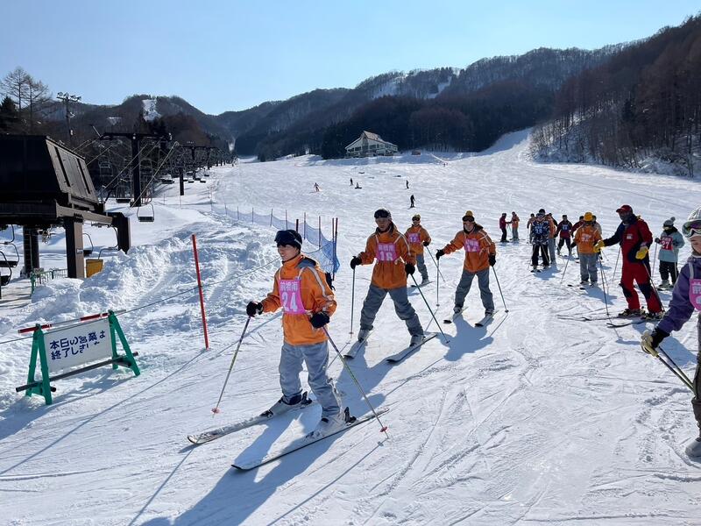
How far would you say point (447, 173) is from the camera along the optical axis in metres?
55.0

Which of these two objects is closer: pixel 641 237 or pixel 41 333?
pixel 41 333

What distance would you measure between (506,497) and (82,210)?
50.0 feet

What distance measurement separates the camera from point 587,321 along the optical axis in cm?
784

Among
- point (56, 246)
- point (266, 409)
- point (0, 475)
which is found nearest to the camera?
point (0, 475)

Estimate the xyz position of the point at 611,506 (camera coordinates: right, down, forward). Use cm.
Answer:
(174, 162, 316)

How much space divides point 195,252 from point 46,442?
115 inches

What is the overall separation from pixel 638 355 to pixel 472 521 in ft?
13.7

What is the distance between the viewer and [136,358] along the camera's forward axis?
6402 millimetres

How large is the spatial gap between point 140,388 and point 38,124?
1925 inches

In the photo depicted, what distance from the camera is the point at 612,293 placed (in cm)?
1012

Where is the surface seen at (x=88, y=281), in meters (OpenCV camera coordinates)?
(-6.29, 0.45, 11.38)

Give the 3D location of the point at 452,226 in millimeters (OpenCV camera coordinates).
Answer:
(5412, -1928, 25156)

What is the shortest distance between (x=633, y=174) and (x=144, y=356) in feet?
161

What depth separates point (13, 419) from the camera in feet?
15.7

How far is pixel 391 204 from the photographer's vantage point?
36000 mm

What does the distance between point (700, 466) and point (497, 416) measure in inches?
61.5

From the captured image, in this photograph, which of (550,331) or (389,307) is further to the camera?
(389,307)

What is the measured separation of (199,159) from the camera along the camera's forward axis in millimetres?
67062

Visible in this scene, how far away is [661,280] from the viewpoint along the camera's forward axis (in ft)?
37.6

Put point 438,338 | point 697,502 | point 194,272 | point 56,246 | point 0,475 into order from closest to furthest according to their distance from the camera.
point 697,502
point 0,475
point 438,338
point 194,272
point 56,246

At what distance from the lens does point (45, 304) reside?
9.87 metres

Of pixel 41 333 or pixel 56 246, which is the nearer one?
pixel 41 333
